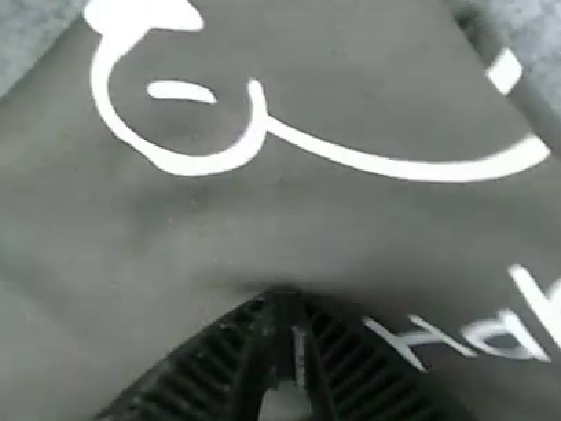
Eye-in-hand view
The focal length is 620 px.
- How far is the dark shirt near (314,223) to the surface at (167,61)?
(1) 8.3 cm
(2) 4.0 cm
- 2
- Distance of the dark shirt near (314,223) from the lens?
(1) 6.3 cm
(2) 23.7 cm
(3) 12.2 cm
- 3
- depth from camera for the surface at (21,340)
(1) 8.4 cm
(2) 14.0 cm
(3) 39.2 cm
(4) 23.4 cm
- 2
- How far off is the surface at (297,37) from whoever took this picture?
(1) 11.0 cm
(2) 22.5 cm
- 1
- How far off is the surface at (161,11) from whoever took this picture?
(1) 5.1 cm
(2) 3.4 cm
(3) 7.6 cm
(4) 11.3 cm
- 4
